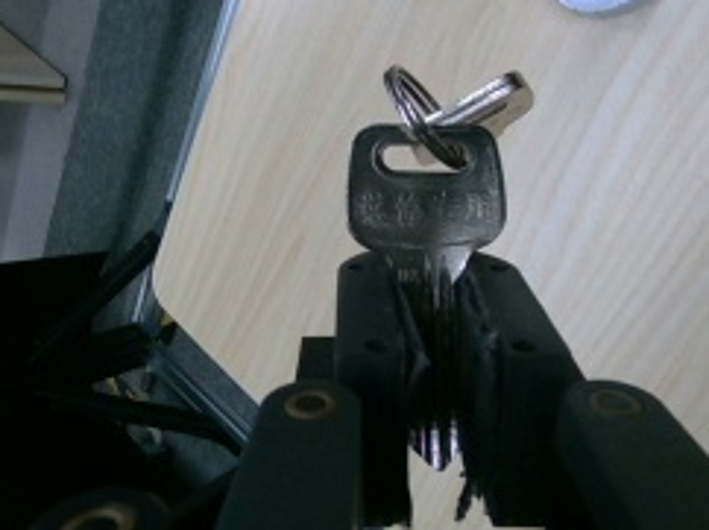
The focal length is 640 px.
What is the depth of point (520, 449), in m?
0.079
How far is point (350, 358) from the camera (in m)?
0.079
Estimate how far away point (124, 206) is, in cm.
138.1
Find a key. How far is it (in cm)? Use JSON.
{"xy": [426, 218], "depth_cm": 9.8}
